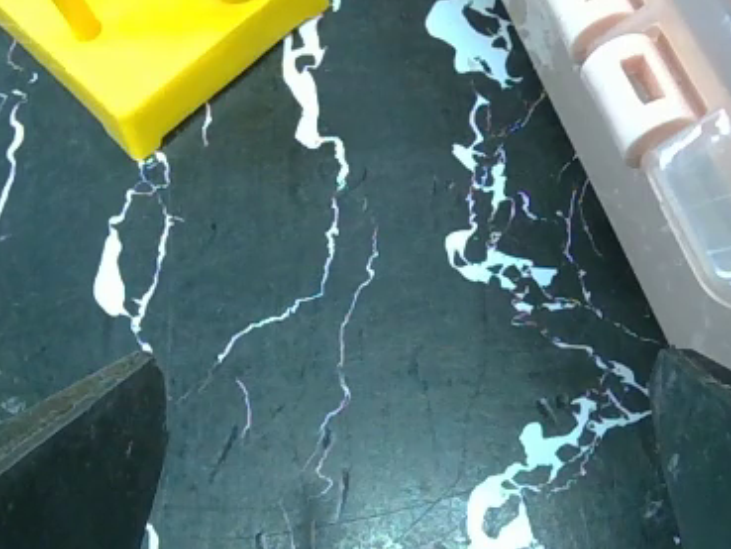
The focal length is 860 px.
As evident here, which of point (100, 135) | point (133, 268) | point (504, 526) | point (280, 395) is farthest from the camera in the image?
point (100, 135)

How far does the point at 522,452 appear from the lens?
0.210 meters

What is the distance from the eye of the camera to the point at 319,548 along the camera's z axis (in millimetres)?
207

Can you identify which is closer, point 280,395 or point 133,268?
point 280,395

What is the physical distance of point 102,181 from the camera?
0.849ft

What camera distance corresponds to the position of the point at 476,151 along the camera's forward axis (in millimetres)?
247

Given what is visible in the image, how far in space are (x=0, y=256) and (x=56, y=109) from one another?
51 mm

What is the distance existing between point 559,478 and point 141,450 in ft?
0.358

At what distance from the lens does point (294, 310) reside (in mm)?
233

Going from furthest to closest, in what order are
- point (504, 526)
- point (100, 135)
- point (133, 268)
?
point (100, 135) → point (133, 268) → point (504, 526)

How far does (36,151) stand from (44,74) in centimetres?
2.9

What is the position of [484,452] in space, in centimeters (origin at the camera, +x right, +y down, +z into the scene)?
(2.9, 4.4, 21.1)

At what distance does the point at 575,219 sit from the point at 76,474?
0.524 feet

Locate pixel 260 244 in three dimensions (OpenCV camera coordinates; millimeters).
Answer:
(-29, -8, 243)

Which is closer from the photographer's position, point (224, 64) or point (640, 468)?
point (640, 468)

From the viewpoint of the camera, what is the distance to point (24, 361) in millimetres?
238

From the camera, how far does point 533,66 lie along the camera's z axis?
0.808 feet

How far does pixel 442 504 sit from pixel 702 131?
0.118 meters

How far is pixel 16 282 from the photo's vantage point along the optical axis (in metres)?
0.248

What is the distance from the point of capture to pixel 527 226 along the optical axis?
0.770 ft

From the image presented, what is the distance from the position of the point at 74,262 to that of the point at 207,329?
46 mm

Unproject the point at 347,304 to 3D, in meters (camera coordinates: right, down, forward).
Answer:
(-0.004, 0.008, 0.232)
